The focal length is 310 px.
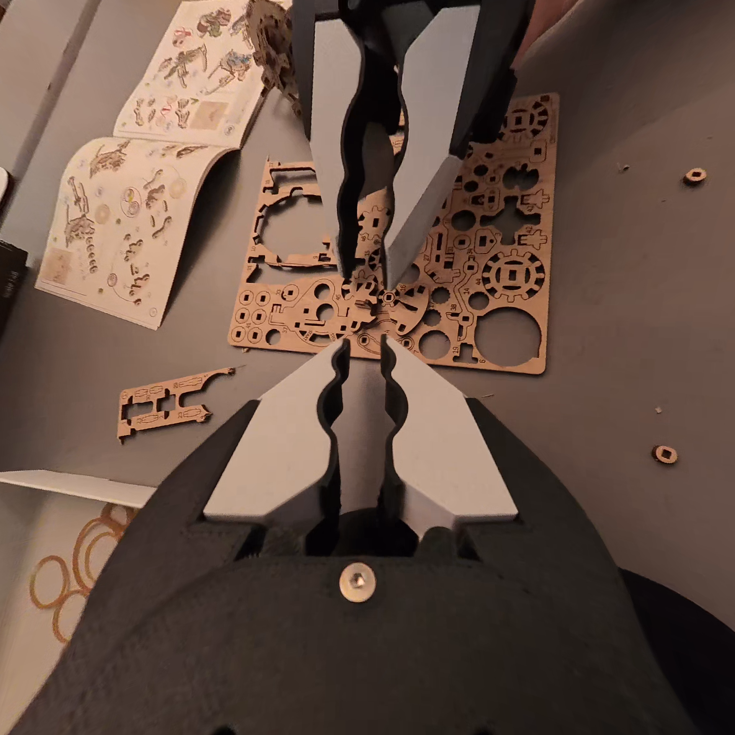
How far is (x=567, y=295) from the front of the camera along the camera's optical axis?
155 mm

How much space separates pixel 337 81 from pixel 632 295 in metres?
0.166

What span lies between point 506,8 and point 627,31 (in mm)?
156

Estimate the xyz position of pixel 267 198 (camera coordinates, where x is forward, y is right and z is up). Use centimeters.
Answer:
(20.9, -6.8, 11.5)

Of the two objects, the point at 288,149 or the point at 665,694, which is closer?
the point at 665,694

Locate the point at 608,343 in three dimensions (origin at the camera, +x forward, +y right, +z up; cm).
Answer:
(14.6, 11.4, 1.2)

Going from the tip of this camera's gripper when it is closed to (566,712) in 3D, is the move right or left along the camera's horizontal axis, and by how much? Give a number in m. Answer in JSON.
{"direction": "right", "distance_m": 0.025}

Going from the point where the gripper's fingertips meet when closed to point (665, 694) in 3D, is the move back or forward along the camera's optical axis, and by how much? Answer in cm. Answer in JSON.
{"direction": "back", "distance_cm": 11.0}

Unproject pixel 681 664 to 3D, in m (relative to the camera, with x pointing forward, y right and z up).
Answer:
(0.104, 0.105, -0.100)

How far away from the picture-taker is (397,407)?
10.3 centimetres

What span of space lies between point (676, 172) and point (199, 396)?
0.947 ft

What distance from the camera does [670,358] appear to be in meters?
0.139

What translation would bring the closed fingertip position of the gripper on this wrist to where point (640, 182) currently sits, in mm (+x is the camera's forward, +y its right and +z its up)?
(6, 141, 81)

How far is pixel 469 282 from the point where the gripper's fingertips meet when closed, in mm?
65

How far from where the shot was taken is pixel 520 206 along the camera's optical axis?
0.552ft

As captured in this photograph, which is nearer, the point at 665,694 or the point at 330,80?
the point at 665,694

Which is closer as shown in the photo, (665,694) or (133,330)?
(665,694)

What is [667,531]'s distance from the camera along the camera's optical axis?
126 mm

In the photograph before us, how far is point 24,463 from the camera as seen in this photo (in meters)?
0.216

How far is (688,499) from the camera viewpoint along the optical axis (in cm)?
12.6

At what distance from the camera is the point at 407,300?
0.170 metres

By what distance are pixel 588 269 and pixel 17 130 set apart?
539 mm

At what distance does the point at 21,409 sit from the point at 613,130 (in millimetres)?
426

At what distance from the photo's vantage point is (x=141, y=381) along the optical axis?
0.681 ft

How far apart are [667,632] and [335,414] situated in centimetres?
13.8

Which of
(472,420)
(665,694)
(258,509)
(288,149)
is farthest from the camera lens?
(288,149)

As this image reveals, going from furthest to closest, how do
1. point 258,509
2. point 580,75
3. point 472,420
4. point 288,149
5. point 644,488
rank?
point 288,149, point 580,75, point 644,488, point 472,420, point 258,509
